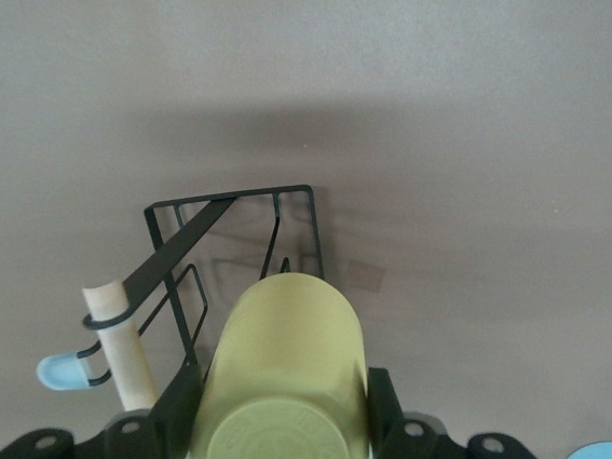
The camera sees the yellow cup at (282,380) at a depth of 0.124 m.
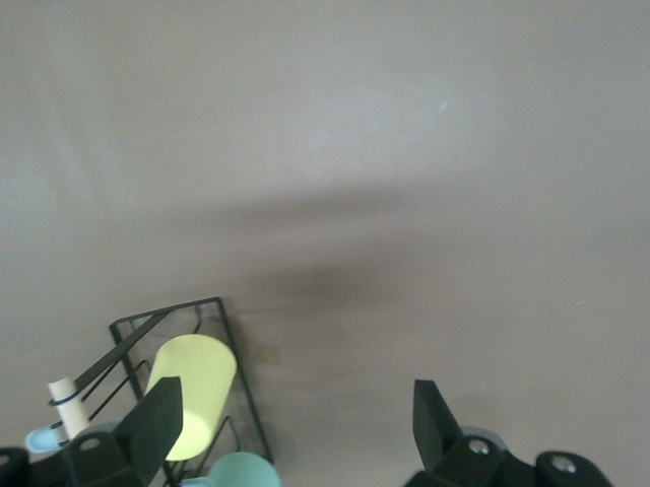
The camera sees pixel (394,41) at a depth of 0.379 m.
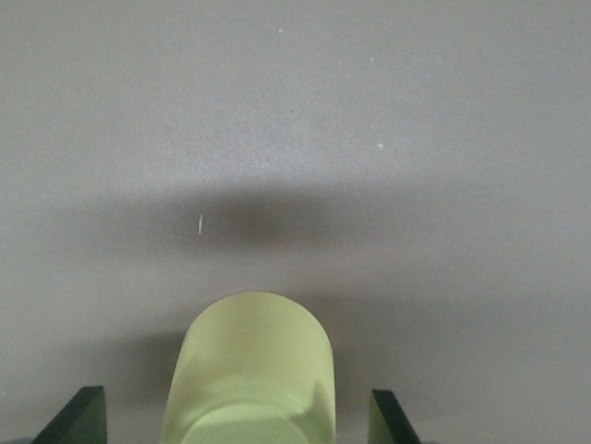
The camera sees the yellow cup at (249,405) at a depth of 0.132 m.
